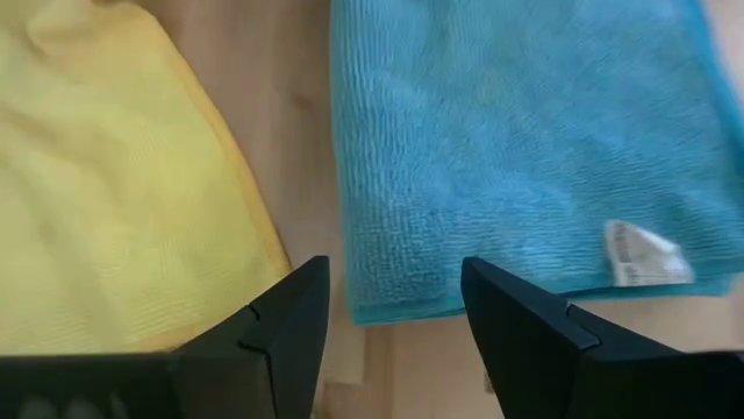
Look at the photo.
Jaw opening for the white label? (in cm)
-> 2.4 cm.
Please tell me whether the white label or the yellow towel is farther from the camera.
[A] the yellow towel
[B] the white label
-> A
